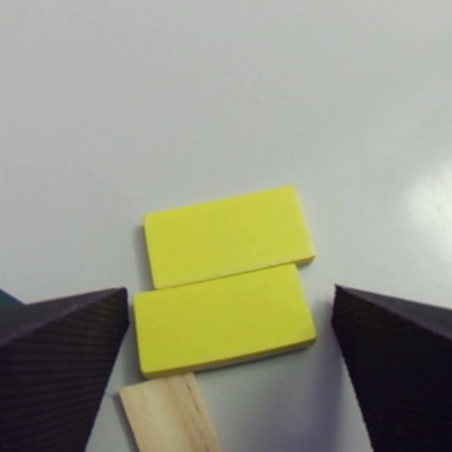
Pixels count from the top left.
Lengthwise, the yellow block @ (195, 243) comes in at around 4.1 cm.
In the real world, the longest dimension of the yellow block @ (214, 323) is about 4.2 cm.
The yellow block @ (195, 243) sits 11.9 cm from the camera.
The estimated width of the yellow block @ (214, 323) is 2.1 cm.
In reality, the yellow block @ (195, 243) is 2.0 cm wide.
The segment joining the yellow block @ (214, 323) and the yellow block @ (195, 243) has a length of 2.2 cm.
